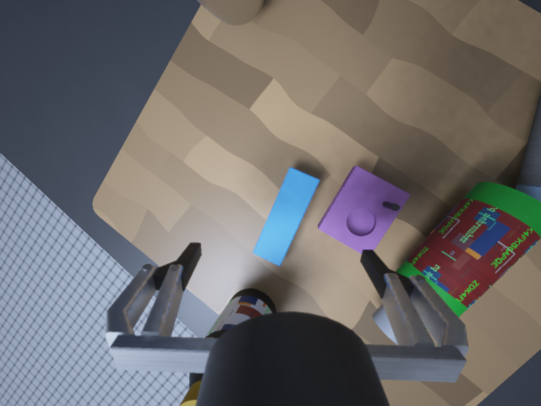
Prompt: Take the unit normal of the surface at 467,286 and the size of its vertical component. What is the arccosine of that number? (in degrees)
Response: 3

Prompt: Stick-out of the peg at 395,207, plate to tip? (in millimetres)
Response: 23

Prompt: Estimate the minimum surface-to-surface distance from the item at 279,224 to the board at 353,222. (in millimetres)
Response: 15

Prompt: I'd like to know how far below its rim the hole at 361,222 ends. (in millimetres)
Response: 6

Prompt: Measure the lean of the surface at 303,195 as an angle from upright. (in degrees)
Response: 90

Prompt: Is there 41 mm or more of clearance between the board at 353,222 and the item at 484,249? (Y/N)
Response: N

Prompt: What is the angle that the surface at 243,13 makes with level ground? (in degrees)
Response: 77

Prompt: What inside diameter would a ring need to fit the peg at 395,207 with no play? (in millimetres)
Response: 5

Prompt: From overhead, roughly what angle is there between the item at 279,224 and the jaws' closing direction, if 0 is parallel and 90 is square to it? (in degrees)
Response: 69

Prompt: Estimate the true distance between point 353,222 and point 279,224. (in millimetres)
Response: 62

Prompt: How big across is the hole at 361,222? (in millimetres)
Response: 23

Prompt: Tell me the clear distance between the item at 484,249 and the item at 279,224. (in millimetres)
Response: 84

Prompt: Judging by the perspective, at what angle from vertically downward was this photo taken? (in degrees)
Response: 11

